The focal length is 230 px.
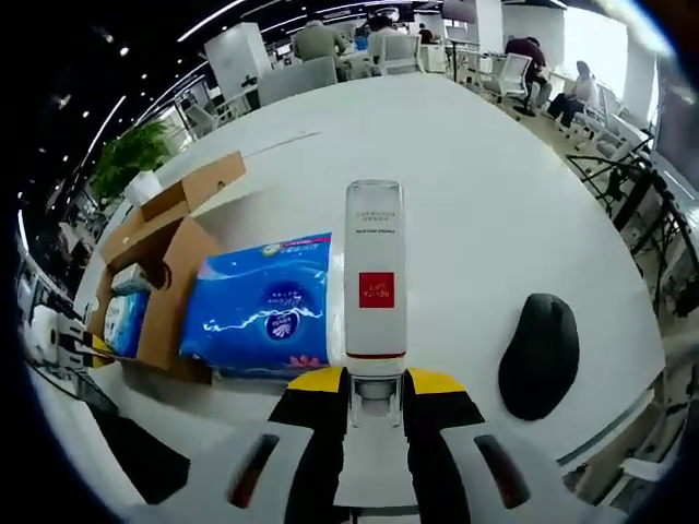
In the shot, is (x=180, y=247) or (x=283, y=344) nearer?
(x=283, y=344)

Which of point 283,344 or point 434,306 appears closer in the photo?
point 283,344

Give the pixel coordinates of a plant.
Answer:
(120,164)

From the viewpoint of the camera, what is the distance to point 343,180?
0.301 meters

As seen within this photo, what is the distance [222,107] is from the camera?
2.309 m

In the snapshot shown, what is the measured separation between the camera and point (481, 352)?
157mm

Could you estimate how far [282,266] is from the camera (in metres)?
0.150

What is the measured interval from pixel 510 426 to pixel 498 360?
0.189 feet

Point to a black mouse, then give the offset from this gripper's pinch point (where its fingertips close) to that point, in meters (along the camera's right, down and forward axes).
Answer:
(538,355), offset (0.115, 0.009, -0.003)

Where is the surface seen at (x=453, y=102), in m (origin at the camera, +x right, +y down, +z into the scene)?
(0.221, -0.419, 0.442)

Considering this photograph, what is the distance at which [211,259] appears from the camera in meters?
0.176

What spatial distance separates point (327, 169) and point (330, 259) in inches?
8.96

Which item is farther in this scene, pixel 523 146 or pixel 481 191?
pixel 523 146

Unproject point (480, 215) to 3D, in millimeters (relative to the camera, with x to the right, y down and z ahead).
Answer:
(125, -57, 228)

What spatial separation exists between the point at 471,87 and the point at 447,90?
2.867 metres

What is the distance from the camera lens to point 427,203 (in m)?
0.250

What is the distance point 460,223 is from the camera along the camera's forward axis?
0.746ft

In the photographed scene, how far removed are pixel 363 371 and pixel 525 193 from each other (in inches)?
11.49

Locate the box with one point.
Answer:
(164, 262)

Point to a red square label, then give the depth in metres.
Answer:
(375, 272), 0.093 metres

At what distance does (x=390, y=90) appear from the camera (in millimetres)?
559
